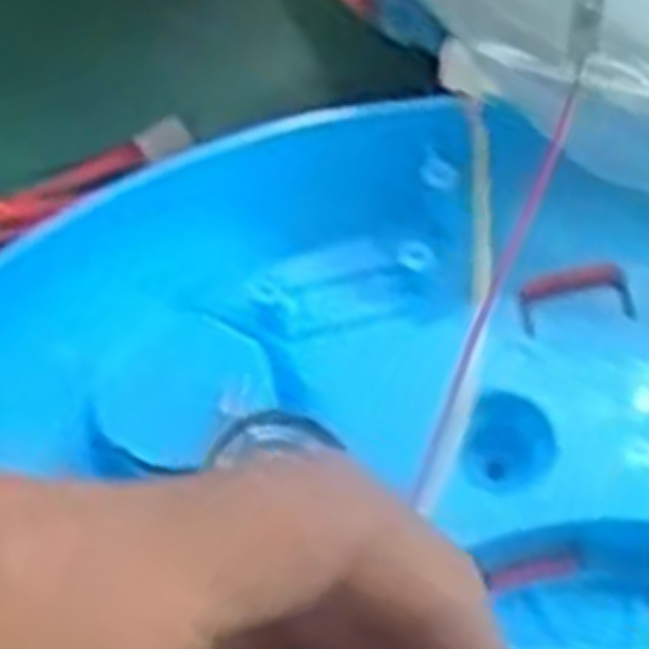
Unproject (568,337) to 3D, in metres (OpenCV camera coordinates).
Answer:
(0.048, 0.002, 0.310)

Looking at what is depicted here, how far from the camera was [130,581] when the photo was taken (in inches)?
7.84

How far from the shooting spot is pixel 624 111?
0.922ft

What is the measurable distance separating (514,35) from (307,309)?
2.82 inches

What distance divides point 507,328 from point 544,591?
2.13 inches

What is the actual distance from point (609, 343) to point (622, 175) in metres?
0.04

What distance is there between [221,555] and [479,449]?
4.70 inches

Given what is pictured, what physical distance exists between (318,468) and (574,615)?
113mm

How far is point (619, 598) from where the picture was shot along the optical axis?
1.023ft

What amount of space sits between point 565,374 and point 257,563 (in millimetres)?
117

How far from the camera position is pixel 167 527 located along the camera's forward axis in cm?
20.5

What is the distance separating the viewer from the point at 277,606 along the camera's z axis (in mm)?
209

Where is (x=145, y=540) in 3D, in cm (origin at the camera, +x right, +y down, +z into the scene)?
(-2.3, 2.8, 20.2)

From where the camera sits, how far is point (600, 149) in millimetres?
286

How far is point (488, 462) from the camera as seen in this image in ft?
1.04

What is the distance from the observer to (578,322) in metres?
0.31

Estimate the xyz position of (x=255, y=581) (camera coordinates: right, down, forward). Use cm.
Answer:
(-0.9, 3.4, 20.7)

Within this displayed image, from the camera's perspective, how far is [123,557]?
199 mm
